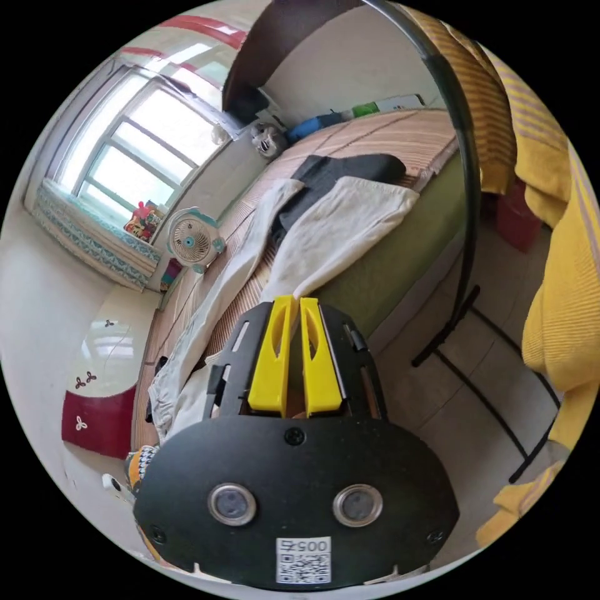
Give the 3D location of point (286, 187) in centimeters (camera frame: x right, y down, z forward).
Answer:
(-4.2, -32.1, 42.7)

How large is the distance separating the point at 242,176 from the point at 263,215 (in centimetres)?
137.7

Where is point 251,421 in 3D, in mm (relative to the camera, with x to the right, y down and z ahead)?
(-16, 38, 48)

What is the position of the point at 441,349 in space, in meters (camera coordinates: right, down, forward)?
(0.505, 0.169, 0.499)

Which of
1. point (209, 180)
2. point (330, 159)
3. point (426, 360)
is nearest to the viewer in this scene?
point (330, 159)

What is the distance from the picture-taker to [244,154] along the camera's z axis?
1.240 m

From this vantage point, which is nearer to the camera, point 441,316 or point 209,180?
point 441,316

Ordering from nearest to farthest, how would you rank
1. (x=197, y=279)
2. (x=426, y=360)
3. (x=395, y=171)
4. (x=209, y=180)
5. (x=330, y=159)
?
(x=395, y=171) → (x=330, y=159) → (x=426, y=360) → (x=197, y=279) → (x=209, y=180)

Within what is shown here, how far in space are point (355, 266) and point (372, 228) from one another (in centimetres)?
6.7

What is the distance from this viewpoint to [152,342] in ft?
3.651

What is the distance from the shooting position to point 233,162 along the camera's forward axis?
1250 millimetres

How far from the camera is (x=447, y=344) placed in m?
0.492

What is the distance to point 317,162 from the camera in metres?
0.417

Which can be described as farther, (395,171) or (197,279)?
(197,279)

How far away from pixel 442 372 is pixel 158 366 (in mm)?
1183

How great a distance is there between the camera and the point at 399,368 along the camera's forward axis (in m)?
0.578

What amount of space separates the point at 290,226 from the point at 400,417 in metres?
0.710

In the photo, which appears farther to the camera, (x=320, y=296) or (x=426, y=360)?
(x=426, y=360)

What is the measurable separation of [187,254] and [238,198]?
0.909m

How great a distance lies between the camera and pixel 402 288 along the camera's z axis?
28.0 cm

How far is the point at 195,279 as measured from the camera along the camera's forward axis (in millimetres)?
911

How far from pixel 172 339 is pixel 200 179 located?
1426 mm

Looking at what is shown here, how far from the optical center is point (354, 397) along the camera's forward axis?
0.200 feet
